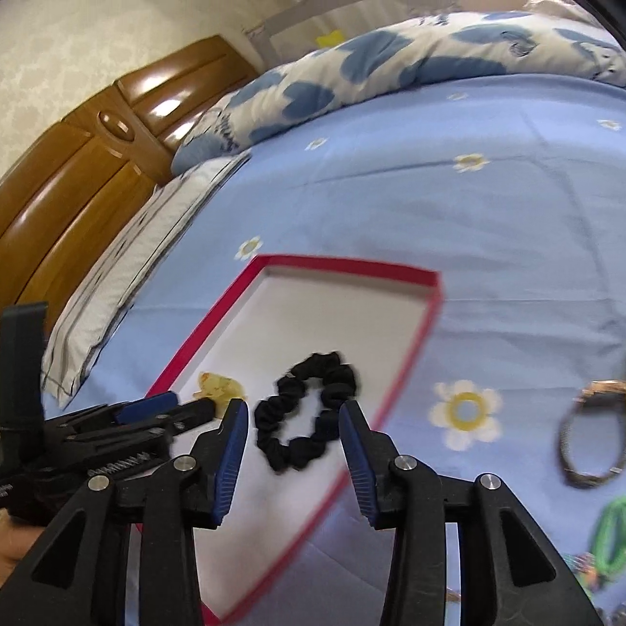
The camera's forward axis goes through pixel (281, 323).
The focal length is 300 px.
1. position of the black scrunchie wrt camera, x right, y down, z forward, units centimetres?
(3.2, 3.1, 19.6)
